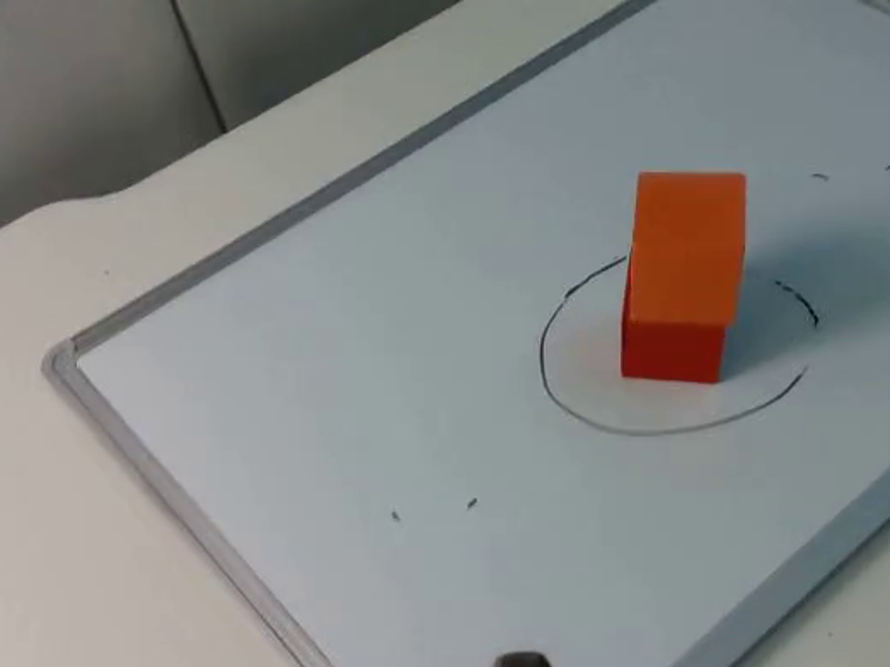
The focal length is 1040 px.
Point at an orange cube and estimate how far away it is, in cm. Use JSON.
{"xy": [689, 246], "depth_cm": 47.3}
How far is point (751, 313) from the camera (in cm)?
56.4
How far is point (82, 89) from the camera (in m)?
0.717
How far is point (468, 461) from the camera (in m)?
0.524
